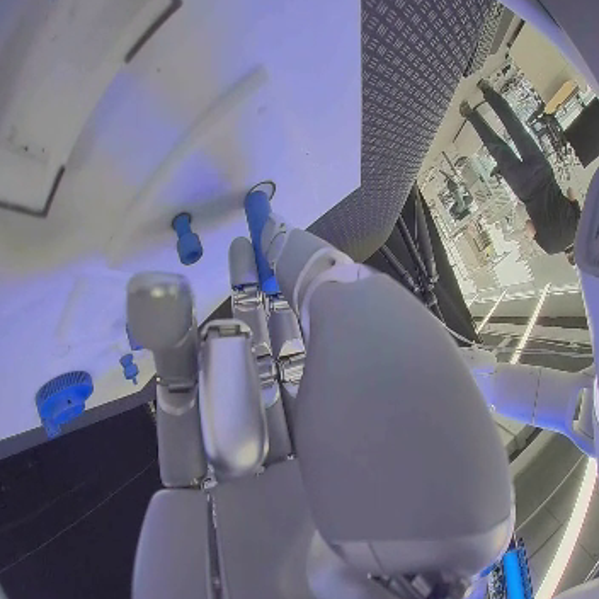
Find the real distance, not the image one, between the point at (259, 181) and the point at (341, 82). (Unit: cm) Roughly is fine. Around 7 cm, point to point.
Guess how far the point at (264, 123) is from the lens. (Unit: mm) It's roughly 104 mm from the lens.
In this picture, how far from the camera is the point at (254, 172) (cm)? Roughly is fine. Somewhere near 13 cm.
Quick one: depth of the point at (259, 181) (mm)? 137 mm, roughly.
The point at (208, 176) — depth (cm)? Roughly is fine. Close to 11 cm.
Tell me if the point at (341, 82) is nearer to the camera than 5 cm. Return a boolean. False
